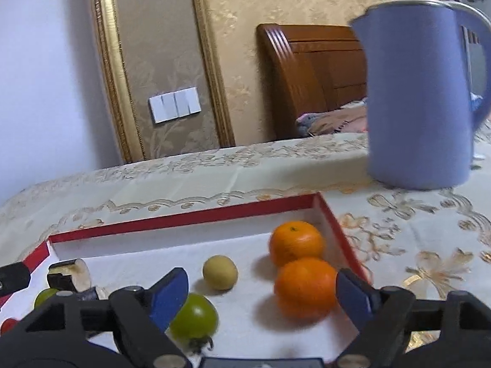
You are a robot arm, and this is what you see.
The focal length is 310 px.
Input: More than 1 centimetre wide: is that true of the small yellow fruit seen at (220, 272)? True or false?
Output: true
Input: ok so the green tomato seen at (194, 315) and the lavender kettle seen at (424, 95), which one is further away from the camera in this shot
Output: lavender kettle
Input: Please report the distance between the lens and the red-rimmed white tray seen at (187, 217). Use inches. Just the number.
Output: 12.0
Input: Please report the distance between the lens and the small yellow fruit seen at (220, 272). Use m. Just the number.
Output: 0.230
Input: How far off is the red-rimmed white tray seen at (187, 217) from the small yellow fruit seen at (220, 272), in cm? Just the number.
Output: 9.3
